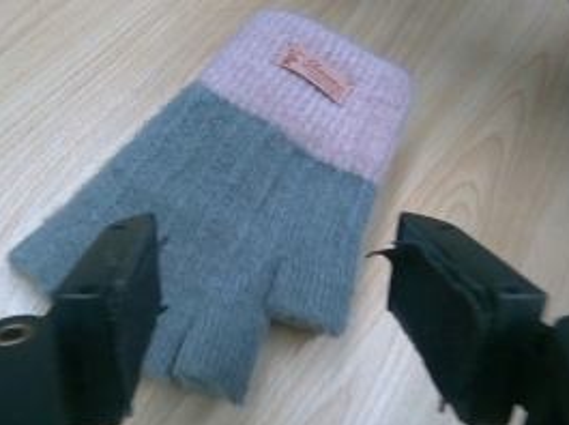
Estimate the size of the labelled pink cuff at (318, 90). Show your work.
Physical size ≈ 8.1 cm
Endpoints: (230, 42), (399, 135)
Size in the image = √((399 - 230)² + (135 - 42)²) = 193 px
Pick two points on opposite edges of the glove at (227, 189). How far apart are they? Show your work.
Physical size ≈ 11.4 cm
Endpoints: (157, 117), (347, 313)
Size in the image = √((347 - 157)² + (313 - 117)²) = 273 px
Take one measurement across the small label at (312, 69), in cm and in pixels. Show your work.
Physical size ≈ 3.3 cm
Endpoints: (281, 49), (349, 94)
Size in the image = √((349 - 281)² + (94 - 49)²) = 82 px
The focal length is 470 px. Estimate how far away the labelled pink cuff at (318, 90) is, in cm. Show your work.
Distance from the camera = focal length · physical size / size in the image = 470 · 8.1 / 193 = 19.7 cm
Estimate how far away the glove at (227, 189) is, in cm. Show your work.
Distance from the camera = focal length · physical size / size in the image = 470 · 11.4 / 273 = 19.6 cm
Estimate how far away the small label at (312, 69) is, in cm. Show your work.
Distance from the camera = focal length · physical size / size in the image = 470 · 3.3 / 82 = 18.9 cm
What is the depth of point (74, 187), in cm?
19.3
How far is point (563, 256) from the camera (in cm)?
21.4
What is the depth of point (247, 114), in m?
0.196
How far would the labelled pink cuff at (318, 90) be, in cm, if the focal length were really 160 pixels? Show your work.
Distance from the camera = focal length · physical size / size in the image = 160 · 8.1 / 193 = 6.7 cm
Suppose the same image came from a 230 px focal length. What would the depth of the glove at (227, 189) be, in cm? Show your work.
Distance from the camera = focal length · physical size / size in the image = 230 · 11.4 / 273 = 9.6 cm
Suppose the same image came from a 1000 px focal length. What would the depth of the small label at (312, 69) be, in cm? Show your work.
Distance from the camera = focal length · physical size / size in the image = 1000 · 3.3 / 82 = 40.2 cm
